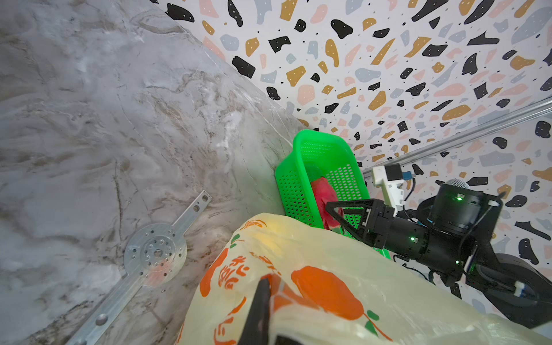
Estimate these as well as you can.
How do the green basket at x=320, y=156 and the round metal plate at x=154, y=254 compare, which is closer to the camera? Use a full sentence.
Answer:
In the comparison between the green basket at x=320, y=156 and the round metal plate at x=154, y=254, the closer to the camera is the round metal plate.
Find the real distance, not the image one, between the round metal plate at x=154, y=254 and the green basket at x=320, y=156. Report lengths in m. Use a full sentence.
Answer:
The round metal plate at x=154, y=254 and the green basket at x=320, y=156 are 0.42m apart.
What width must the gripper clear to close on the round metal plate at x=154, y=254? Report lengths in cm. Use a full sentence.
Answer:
The estimated width of the round metal plate at x=154, y=254 is 7cm.
